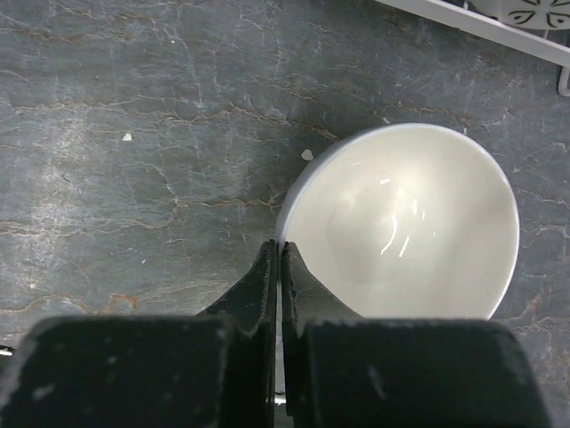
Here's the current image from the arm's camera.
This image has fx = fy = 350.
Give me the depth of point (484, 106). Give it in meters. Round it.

Roughly 0.23 meters

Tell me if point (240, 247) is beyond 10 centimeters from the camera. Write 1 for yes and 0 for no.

1

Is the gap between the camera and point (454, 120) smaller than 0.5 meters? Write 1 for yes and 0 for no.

1

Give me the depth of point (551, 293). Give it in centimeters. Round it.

Roughly 27 centimeters

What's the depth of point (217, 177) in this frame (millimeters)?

Roughly 192 millimeters

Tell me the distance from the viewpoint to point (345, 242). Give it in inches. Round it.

Roughly 7 inches

